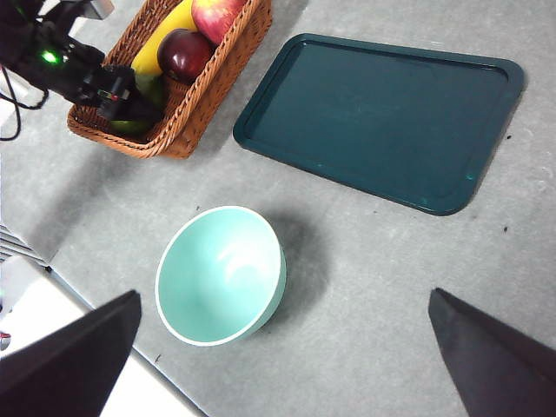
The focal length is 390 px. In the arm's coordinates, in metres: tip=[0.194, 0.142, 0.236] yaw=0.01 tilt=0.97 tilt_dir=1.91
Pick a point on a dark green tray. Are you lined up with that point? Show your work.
Dark green tray: pixel (383, 122)
Going straight down, the gripper lands at: (404, 379)
Error right in the picture ≈ 0.014 m (measured in the arm's xy plane; from this camera angle, the point appears left of the landing spot)
Error up in the picture ≈ 0.231 m
Picture right, in the arm's axes = (cos(yaw), sin(yaw)) = (cos(0.01), sin(0.01)) = (1.000, 0.010)
Picture up, in the arm's axes = (-sin(yaw), cos(yaw)) = (-0.010, 1.000)
Move = error right · picture right + error up · picture up = 0.014 · (1.000, 0.010) + 0.231 · (-0.010, 1.000) = (0.012, 0.231) m
New position = tip + move = (0.194, 0.142) + (0.012, 0.231) = (0.206, 0.373) m
Length of the move = √(0.012² + 0.231²) = 0.231 m
Lined up (within 0.02 m)? 0.231 ≥ 0.02, so no
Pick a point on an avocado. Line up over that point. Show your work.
Avocado: pixel (130, 128)
Going straight down, the gripper lands at: (404, 379)
Error right in the picture ≈ -0.281 m
Error up in the picture ≈ 0.290 m
Picture right, in the arm's axes = (cos(yaw), sin(yaw)) = (cos(0.01), sin(0.01)) = (1.000, 0.010)
Picture up, in the arm's axes = (-sin(yaw), cos(yaw)) = (-0.010, 1.000)
Move = error right · picture right + error up · picture up = -0.281 · (1.000, 0.010) + 0.290 · (-0.010, 1.000) = (-0.284, 0.287) m
New position = tip + move = (0.194, 0.142) + (-0.284, 0.287) = (-0.090, 0.429) m
Length of the move = √((-0.284)² + 0.287²) = 0.404 m
Lined up before moving (within 0.02 m)? 0.404 ≥ 0.02, so no
